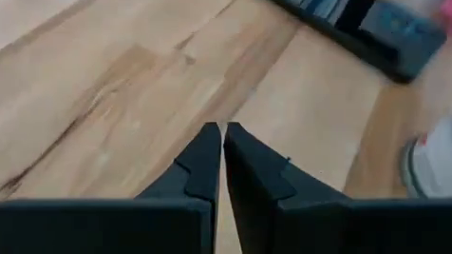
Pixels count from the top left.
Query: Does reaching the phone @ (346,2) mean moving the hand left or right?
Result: From what I can see, right.
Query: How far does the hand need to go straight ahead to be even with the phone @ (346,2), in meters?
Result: Looks like 0.166 m.
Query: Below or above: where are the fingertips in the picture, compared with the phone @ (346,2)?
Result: In the picture, the fingertips are below the phone @ (346,2).
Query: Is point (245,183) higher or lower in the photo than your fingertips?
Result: In the photo, point (245,183) appears lower than the fingertips.
